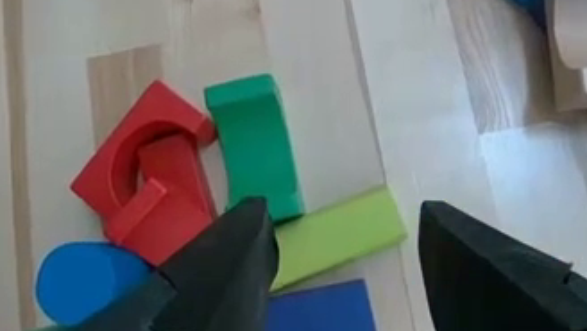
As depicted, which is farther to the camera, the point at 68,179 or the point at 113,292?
the point at 68,179

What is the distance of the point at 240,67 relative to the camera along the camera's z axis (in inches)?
10.81

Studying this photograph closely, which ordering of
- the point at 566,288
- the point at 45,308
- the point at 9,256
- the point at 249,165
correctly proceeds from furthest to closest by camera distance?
the point at 9,256
the point at 249,165
the point at 45,308
the point at 566,288

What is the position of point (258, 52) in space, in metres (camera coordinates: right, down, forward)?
(-0.017, -0.054, 0.274)

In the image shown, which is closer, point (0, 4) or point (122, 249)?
point (122, 249)

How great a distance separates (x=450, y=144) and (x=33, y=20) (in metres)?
0.217

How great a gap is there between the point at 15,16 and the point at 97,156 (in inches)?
4.18

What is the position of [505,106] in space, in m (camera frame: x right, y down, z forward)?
(0.095, -0.027, 0.256)

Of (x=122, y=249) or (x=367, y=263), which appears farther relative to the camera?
(x=367, y=263)

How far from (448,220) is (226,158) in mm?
167

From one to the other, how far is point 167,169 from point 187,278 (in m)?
0.188

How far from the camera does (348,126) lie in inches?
10.40

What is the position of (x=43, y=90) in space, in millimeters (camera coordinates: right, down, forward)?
(-125, -38, 287)

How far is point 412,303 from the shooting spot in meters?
0.251

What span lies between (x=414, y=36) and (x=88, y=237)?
0.588 ft

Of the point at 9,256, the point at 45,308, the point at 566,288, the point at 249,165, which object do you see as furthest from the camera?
the point at 9,256

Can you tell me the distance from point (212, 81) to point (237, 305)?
0.691ft

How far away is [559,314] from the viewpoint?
6.5cm

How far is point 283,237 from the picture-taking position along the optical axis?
0.247m

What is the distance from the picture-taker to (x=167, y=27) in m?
0.282

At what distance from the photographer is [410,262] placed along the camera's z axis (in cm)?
25.3

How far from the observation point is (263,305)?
100mm

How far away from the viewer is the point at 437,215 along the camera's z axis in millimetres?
97
